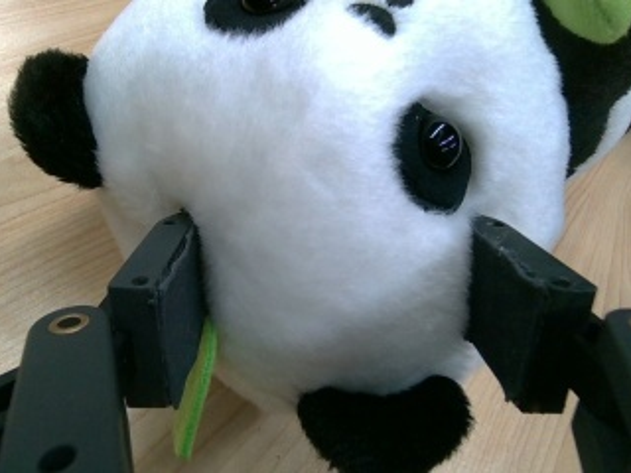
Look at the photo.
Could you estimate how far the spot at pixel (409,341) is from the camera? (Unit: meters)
0.085

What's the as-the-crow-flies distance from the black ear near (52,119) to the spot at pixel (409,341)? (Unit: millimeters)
90

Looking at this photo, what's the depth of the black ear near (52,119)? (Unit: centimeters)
9.1

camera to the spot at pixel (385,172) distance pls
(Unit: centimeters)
7.5

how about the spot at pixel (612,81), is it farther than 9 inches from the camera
No

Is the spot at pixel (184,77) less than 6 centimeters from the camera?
No

